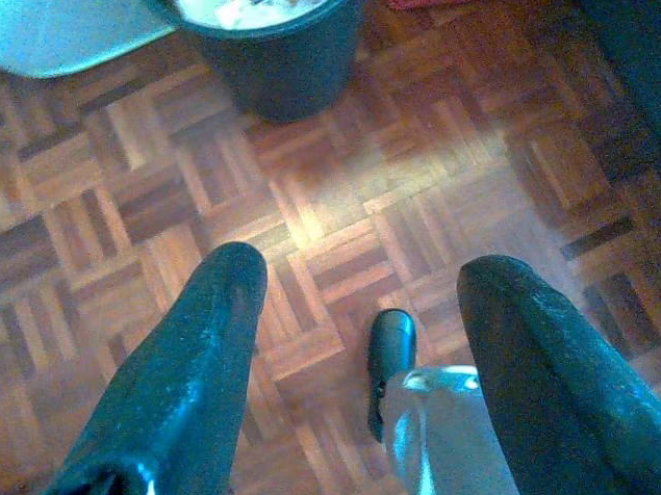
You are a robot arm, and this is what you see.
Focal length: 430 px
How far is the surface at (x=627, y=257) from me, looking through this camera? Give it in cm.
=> Somewhere near 66.2 cm.
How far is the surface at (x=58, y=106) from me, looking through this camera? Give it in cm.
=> Somewhere near 68.9 cm.
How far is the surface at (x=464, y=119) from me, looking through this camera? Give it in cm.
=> Somewhere near 68.4 cm.
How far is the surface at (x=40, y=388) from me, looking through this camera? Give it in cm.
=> Somewhere near 67.8 cm.
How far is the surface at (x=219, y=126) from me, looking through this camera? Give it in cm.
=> Somewhere near 68.8 cm.
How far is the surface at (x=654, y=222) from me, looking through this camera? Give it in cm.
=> Somewhere near 66.7 cm.
